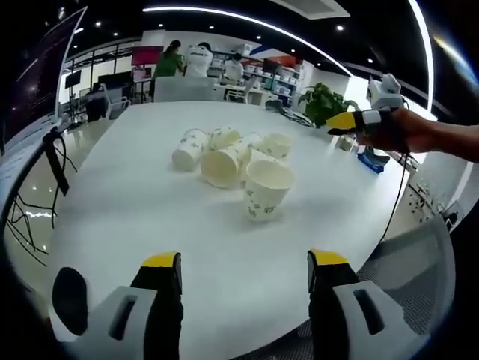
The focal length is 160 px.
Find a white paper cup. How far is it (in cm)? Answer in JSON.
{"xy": [277, 145], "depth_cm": 33.9}
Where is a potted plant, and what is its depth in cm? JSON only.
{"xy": [325, 104], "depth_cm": 65.8}
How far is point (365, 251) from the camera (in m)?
0.23
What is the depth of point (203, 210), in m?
0.26
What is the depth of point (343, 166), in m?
0.53
